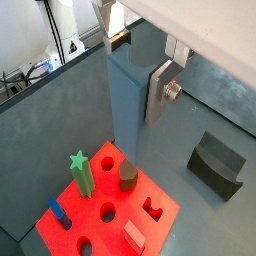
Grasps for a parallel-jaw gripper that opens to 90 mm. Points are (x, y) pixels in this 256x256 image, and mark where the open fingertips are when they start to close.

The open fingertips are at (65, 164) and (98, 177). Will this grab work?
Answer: Yes

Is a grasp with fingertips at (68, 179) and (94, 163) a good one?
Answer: Yes

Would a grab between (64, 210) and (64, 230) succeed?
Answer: No

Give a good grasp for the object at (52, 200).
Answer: [[53, 225], [68, 206]]

